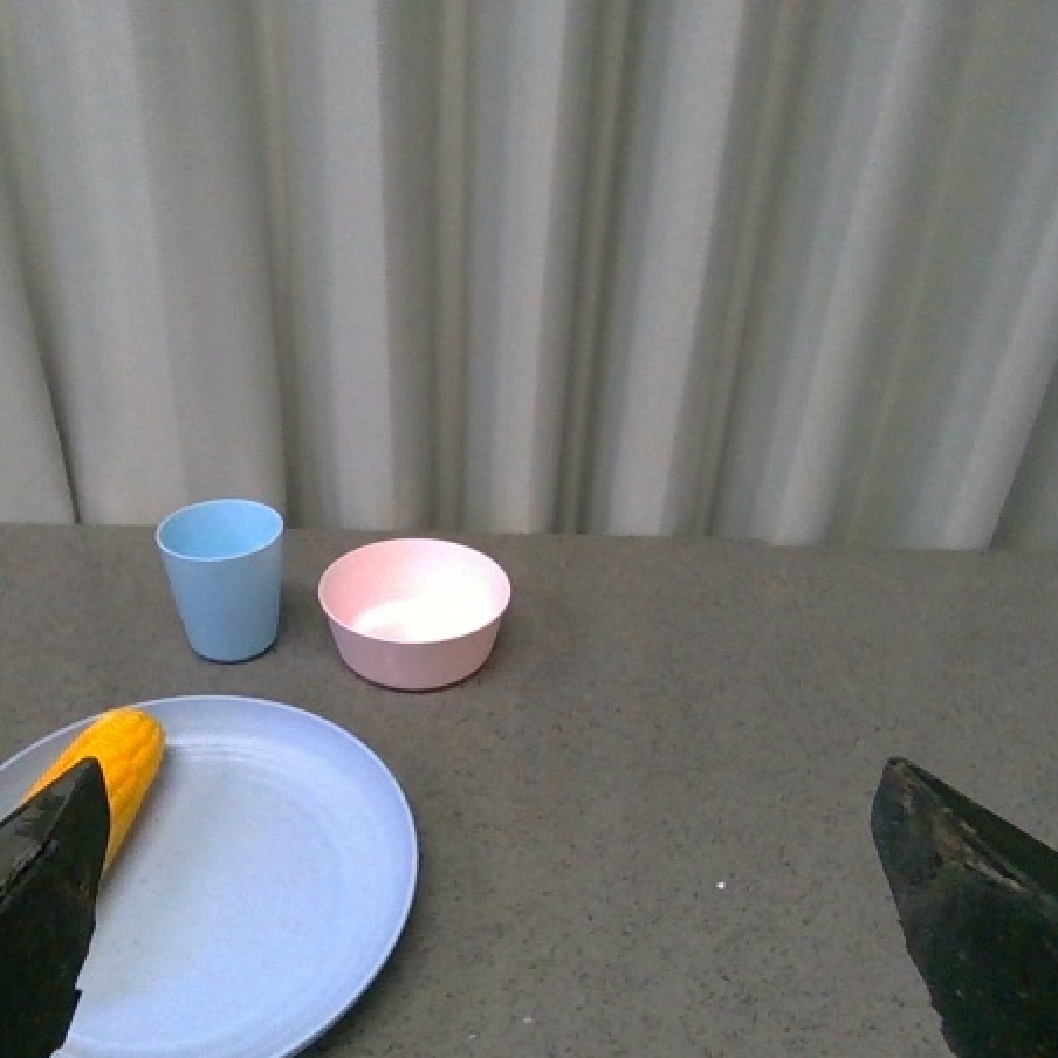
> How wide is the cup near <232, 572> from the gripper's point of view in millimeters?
66
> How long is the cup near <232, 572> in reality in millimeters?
105
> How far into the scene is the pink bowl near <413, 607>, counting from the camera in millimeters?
635
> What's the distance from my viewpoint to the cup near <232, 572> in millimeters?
549
